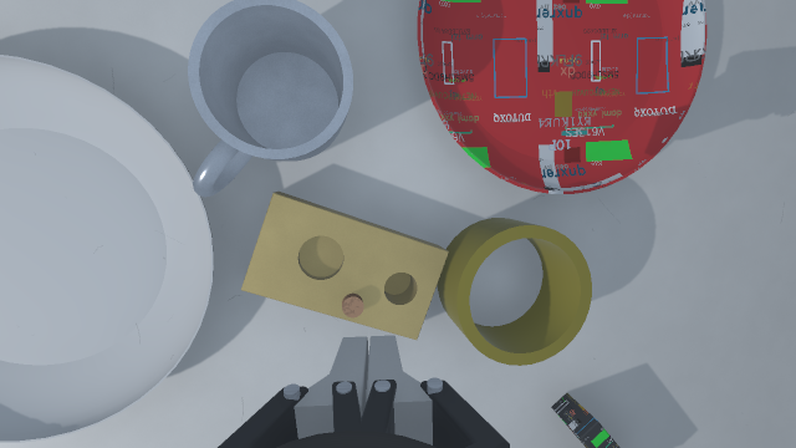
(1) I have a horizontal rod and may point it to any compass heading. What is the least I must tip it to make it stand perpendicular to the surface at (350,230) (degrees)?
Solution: About 90 deg.
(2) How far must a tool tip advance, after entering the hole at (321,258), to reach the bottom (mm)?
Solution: About 8 mm.
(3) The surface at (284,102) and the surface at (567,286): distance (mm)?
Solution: About 228 mm.
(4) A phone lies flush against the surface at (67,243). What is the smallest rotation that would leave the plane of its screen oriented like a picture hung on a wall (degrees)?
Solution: About 90 deg.
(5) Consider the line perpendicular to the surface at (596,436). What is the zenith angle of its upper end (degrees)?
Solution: About 0 deg.
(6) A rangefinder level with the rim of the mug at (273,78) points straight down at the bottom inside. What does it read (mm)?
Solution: About 66 mm.
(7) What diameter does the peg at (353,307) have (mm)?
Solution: About 14 mm.
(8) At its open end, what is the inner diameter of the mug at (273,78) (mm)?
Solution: About 68 mm.
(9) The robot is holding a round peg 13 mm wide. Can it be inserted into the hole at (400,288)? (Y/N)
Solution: Y.
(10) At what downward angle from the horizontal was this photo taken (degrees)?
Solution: About 79 deg.
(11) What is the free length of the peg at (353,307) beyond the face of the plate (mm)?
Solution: About 8 mm.
